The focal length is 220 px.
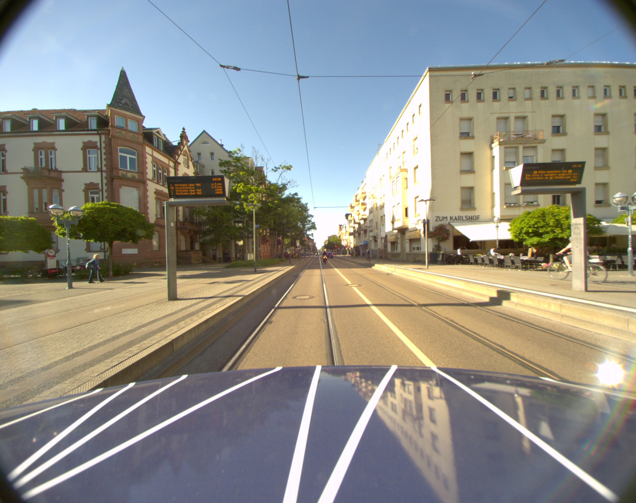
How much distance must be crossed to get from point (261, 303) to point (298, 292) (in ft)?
7.38

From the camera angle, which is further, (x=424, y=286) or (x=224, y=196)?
(x=424, y=286)

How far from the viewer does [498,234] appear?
18.8 m

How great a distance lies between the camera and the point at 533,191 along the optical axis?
603cm

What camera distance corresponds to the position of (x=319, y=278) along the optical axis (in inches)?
544

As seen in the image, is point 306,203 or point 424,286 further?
point 306,203

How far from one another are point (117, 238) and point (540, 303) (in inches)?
845

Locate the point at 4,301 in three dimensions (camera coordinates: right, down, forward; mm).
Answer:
(-11875, 1780, 8420)

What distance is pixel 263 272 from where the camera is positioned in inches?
631

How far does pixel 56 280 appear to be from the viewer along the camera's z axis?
15.3 meters

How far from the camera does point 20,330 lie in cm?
485

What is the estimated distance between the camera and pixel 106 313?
5884mm

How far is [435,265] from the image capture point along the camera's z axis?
1890cm

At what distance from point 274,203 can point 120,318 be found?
18.5 m

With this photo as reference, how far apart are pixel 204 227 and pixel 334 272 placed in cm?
2820

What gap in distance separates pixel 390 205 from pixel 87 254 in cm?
3597

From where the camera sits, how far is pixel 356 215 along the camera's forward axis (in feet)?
228

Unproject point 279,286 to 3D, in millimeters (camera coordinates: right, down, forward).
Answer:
(-1864, 1560, 10581)

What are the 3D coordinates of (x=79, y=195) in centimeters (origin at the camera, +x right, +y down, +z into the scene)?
(-2333, -571, 2176)

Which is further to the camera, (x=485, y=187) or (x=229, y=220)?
(x=229, y=220)

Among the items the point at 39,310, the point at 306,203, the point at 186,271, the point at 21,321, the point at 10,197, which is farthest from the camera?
the point at 306,203

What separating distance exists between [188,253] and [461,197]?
31.7m

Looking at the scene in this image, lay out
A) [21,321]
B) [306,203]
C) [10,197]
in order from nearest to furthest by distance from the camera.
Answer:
1. [21,321]
2. [10,197]
3. [306,203]
